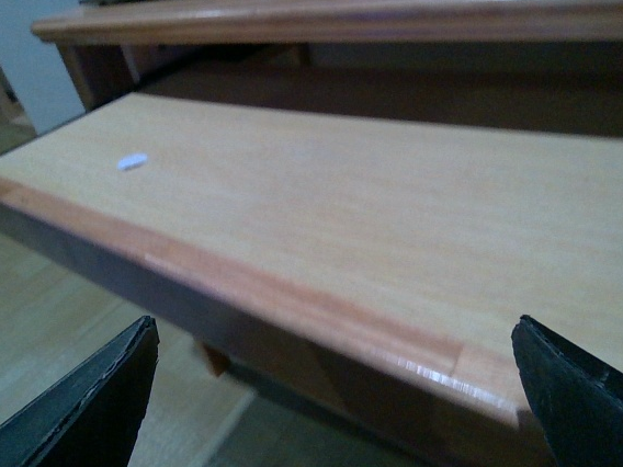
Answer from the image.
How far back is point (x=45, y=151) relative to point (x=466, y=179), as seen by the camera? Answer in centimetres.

About 14.2cm.

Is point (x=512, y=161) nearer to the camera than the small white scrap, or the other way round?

Point (x=512, y=161).

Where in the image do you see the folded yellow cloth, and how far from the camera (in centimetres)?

I don't see a folded yellow cloth.

